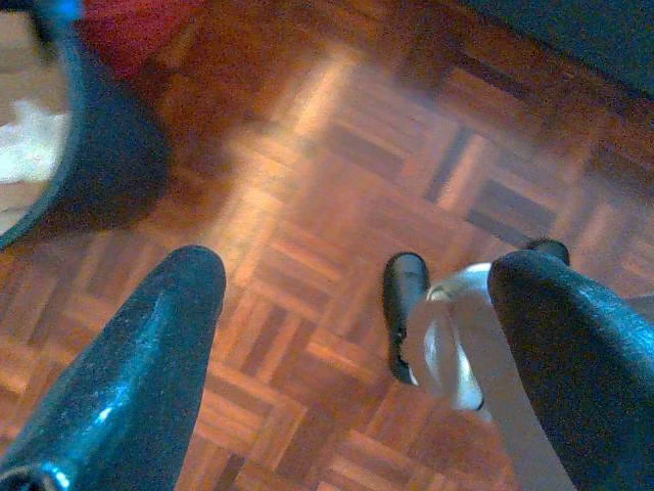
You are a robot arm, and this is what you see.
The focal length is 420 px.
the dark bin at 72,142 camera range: 35.3 cm
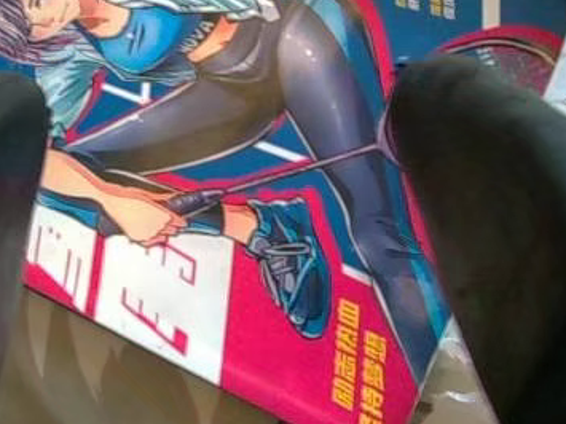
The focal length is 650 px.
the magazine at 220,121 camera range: 20.4 cm
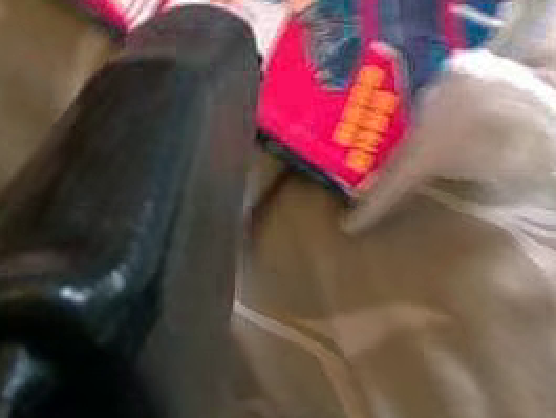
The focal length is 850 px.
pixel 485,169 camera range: 24.6 cm
